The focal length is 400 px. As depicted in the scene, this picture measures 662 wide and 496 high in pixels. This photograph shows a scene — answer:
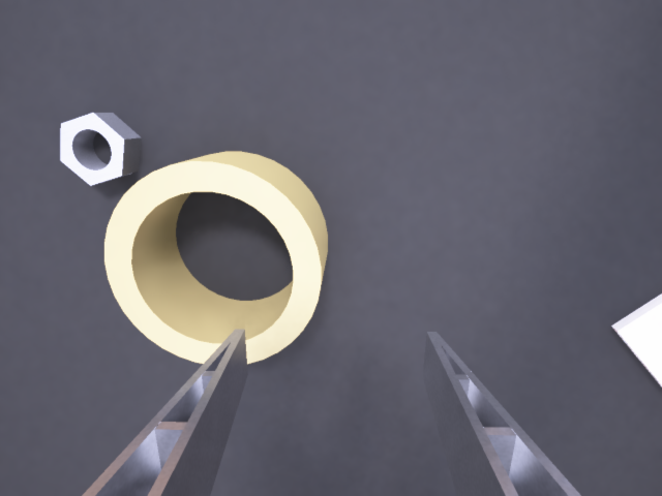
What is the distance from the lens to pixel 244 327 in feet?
0.686

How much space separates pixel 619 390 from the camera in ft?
0.806

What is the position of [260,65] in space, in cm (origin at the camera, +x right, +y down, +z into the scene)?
(-3.6, -9.1, 19.9)

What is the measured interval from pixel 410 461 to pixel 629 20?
0.281 meters

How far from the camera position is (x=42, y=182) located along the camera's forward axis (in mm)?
225

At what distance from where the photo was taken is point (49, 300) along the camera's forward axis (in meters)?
0.249

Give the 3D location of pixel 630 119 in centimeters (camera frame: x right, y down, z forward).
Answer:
(14.8, -6.4, 19.7)

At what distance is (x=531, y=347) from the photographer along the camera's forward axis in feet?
0.787

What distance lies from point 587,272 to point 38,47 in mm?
316

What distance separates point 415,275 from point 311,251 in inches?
3.10

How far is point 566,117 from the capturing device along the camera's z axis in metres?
0.198

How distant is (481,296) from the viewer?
0.231 metres

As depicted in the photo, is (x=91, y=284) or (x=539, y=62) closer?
(x=539, y=62)

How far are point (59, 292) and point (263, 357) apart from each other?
147 millimetres

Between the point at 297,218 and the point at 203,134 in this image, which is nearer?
the point at 297,218

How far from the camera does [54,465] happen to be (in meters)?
0.294

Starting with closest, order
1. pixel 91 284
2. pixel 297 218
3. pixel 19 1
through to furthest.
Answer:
pixel 297 218
pixel 19 1
pixel 91 284
